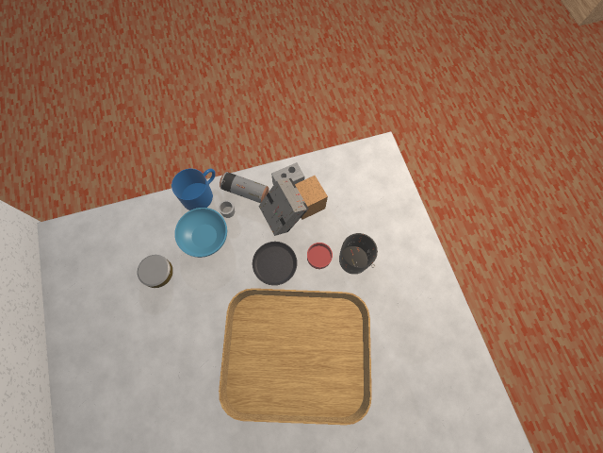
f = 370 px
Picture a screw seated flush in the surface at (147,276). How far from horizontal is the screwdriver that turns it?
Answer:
around 90°
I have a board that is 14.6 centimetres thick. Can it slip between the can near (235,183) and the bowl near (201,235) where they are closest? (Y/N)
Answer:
N
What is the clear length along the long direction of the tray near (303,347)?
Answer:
around 33.8 centimetres
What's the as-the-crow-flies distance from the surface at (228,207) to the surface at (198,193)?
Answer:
around 9.9 centimetres
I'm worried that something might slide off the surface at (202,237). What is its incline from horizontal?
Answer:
around 0°
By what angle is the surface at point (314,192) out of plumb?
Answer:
around 90°
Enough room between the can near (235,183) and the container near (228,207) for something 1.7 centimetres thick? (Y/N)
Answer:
Y
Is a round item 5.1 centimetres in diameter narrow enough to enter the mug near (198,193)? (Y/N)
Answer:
Y
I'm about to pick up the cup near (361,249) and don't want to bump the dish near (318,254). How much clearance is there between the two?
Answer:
around 1.8 centimetres
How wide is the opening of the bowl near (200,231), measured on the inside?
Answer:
around 13.3 centimetres
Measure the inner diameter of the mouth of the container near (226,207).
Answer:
around 3.4 centimetres
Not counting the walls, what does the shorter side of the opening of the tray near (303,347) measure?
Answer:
around 28.5 centimetres
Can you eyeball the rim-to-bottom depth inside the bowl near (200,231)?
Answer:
around 4.0 centimetres
